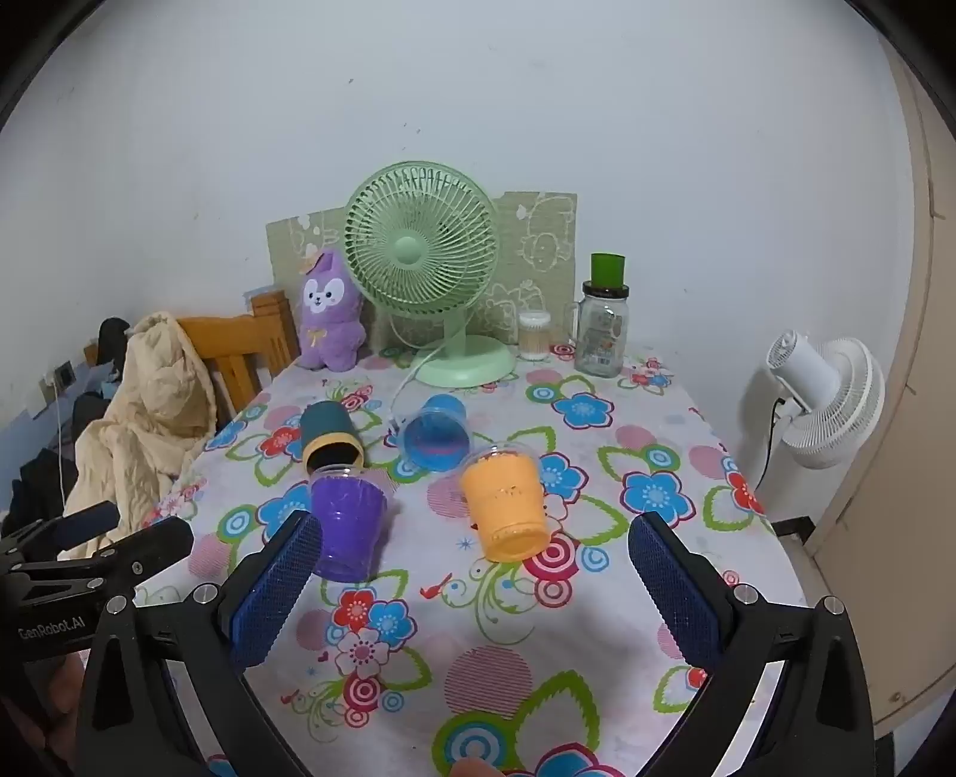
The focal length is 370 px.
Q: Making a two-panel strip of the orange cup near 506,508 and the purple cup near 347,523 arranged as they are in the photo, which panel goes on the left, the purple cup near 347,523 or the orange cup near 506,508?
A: the purple cup
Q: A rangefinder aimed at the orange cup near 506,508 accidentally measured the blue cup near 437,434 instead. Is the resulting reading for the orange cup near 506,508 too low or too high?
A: too high
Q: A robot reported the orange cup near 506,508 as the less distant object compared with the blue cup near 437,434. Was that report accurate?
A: yes
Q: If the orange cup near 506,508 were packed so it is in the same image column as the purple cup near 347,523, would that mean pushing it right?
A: no
